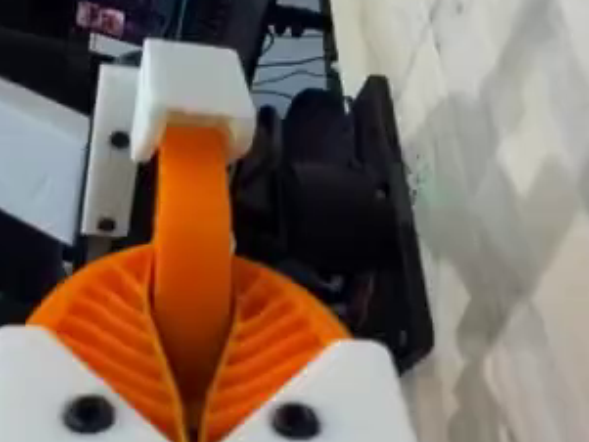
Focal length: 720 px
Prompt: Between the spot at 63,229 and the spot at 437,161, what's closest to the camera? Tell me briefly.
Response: The spot at 63,229, by the look of it.

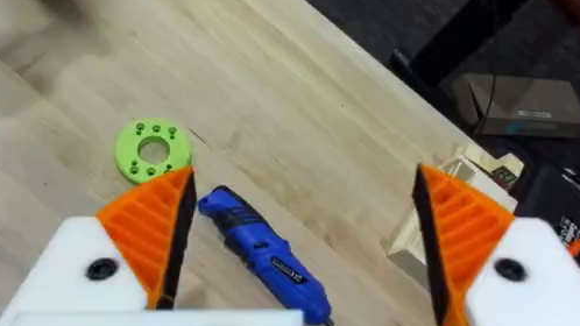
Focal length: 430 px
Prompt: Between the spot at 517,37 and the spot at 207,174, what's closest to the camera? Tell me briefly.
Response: The spot at 207,174, by the look of it.

